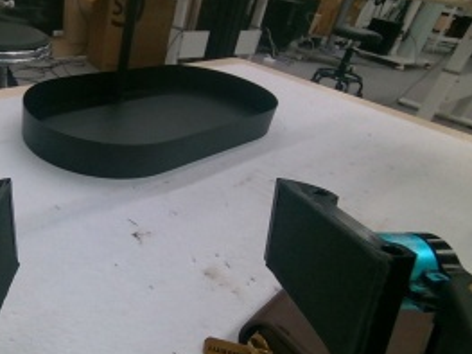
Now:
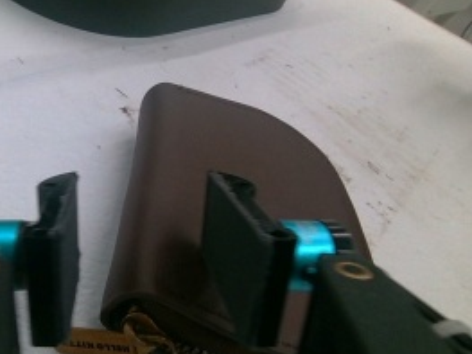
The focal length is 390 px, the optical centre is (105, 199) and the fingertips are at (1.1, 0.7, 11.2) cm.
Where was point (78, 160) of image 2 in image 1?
[101, 276]
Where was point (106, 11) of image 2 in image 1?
[118, 163]
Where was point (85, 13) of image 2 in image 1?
[102, 166]
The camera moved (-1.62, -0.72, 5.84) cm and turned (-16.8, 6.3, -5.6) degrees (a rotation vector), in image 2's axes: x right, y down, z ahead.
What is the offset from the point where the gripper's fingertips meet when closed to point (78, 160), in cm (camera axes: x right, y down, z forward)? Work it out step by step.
Same point in image 1: (101, 276)
Lens distortion: small
Corrected for the turn = (101, 276) rotated by (16.8, -6.3, 5.6) degrees = (56, 158)
Shift in x = 56 - 78 = -22 px
Pixels from centre = 56 - 105 = -49 px
Depth = (focal length * move right - pixels from centre * move ahead) / shift = (390 * (-1.62) - (-49) * 5.84) / (-22) = (-631.8 - (-286.16)) / (-22) = -345.64 / (-22) = 15.7 cm
Right of the camera = (x - centre x) * depth / focal length = (78 - 105) * 15.7 / 390 = -1.1 cm
Down from the camera = (y - centre y) * depth / focal length = (160 - 199) * 15.7 / 390 = -1.6 cm
Offset = (right, down, depth) - fingertips = (-1.1, -1.6, 15.7) - (1.1, 0.7, 11.2) = (-2.2, -2.3, 4.5) cm
Between the fingers? no
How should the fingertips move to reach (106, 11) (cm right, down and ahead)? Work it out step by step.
Same point in image 1: (118, 163)
Lens distortion: small
Corrected for the turn = (118, 163) rotated by (16.8, -6.3, 5.6) degrees = (84, 40)
Shift in y = 40 - 11 = 29 px
Pixels from centre = 40 - 199 = -159 px
Depth = (focal length * move down - pixels from centre * move ahead) / shift = (390 * (-0.72) - (-159) * 5.84) / 29 = (-280.8 - (-928.56)) / 29 = 647.76 / 29 = 22.3 cm
Right of the camera = (x - centre x) * depth / focal length = (106 - 105) * 22.3 / 390 = 0.1 cm
Down from the camera = (y - centre y) * depth / focal length = (11 - 199) * 22.3 / 390 = -10.7 cm
Offset = (right, down, depth) - fingertips = (0.1, -10.7, 22.3) - (1.1, 0.7, 11.2) = (-1.0, -11.4, 11.1) cm
Between the fingers? no
